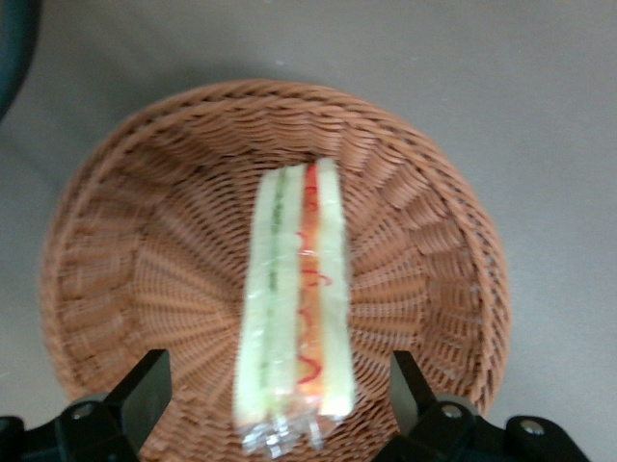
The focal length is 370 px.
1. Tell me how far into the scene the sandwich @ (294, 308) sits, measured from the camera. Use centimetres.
17.4
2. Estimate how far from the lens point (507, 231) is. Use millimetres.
263
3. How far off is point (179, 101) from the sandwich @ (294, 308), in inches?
5.2
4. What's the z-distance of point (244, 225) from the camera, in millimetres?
262
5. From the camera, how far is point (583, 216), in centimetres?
25.8
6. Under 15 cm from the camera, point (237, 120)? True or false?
False.
